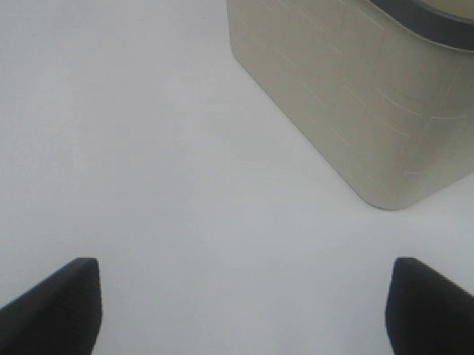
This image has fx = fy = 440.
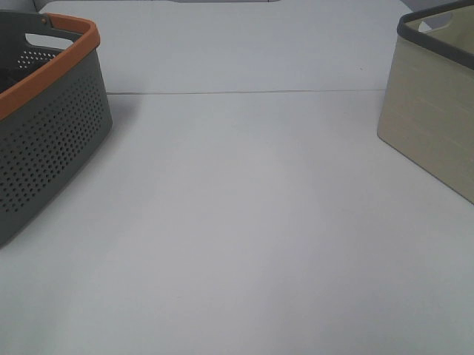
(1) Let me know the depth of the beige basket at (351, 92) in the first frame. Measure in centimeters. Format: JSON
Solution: {"answer_cm": 36.0}
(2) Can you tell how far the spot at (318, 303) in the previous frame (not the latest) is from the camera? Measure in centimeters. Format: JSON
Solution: {"answer_cm": 36.2}
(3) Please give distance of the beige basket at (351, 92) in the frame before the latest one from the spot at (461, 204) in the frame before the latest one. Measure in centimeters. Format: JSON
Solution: {"answer_cm": 16.2}
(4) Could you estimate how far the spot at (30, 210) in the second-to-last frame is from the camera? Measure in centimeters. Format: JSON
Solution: {"answer_cm": 42.2}
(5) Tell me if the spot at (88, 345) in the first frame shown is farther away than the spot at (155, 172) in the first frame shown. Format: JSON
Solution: {"answer": false}
